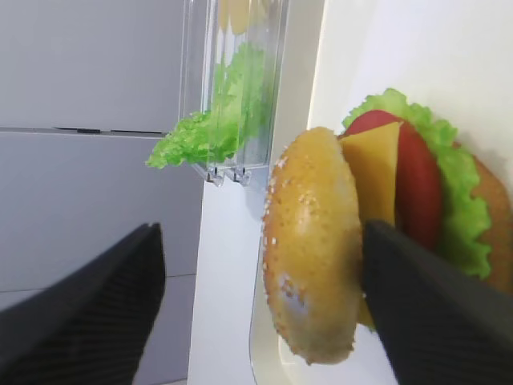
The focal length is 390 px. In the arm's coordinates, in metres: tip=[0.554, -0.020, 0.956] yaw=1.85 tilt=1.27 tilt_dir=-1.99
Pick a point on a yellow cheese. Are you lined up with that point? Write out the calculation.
Yellow cheese: pixel (376, 172)
Where the gripper would land if lowered straight down: (278, 265)
Offset right in the image ≈ -0.012 m (as if seen from straight overhead; perspective puts the point's pixel right of the landing spot)
Offset up in the image ≈ 0.039 m
Image right, in the arm's axes = (cos(yaw), sin(yaw)) = (cos(1.85), sin(1.85)) = (-0.276, 0.961)
Image up, in the arm's axes = (-sin(yaw), cos(yaw)) = (-0.961, -0.276)
Move = offset right × image right + offset up × image up = -0.012 × (-0.276, 0.961) + 0.039 × (-0.961, -0.276) = (-0.034, -0.022) m
New position = tip + move = (0.554, -0.020) + (-0.034, -0.022) = (0.520, -0.042) m
Distance to move = √((-0.034)² + (-0.022)²) = 0.040 m
Lined up (within 0.02 m)? 0.040 ≥ 0.02, so no
